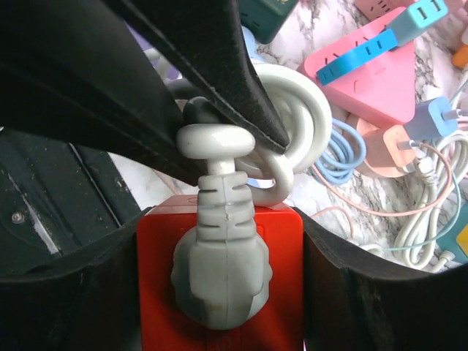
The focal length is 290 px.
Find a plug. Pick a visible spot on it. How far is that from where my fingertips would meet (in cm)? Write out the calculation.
Where the fingertips would meet: at (224, 215), depth ≈ 14.9 cm
Plug: at (434, 121), depth ≈ 30.6 cm
Forward = object depth - fingertip depth = 30.6 - 14.9 = 15.7 cm
Right of the fingertips ≈ 22.0 cm
Down from the fingertips ≈ -8.0 cm
Straight-line distance = √(forward² + right² + down²) = √(15.7² + 22.0² + (-8.0)²) = 28.2 cm
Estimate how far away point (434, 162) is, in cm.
32.9
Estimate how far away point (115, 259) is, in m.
0.087
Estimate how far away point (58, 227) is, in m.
0.295
